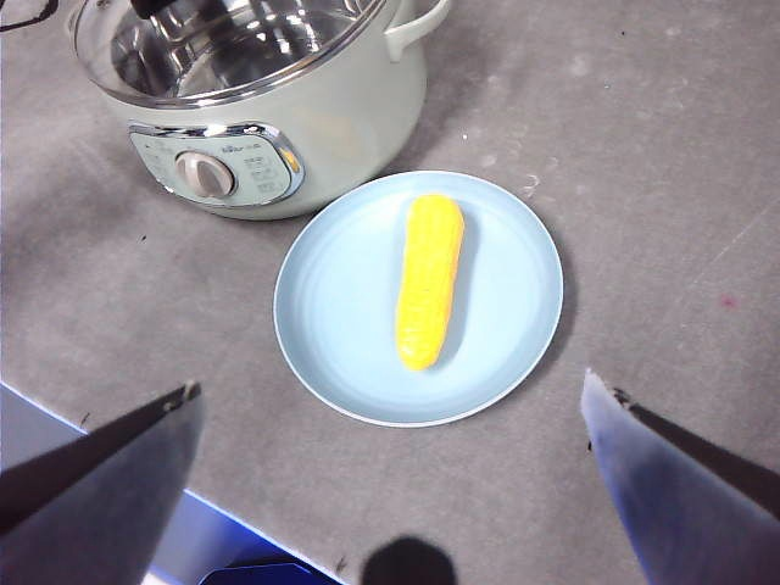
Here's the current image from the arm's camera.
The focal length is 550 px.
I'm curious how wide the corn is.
About 36 millimeters across.
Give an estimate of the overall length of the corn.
It measures roughly 129 millimeters.
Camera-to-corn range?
360 millimeters or so.
